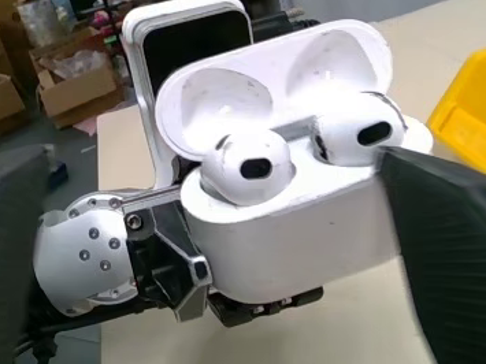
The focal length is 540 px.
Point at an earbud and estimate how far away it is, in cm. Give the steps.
Pixel: (247, 170)
Edge pixels: (201, 180), (291, 157)
Apparent span = sqrt((291 - 201)**2 + (180 - 157)**2) = 93 px
Actual span ~ 2.7 cm
Depth = focal length * actual span / apparent span = 540 * 2.7 / 93 = 15.7 cm
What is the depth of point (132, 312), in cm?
29.2
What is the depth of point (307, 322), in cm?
30.8
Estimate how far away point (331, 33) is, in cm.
15.2
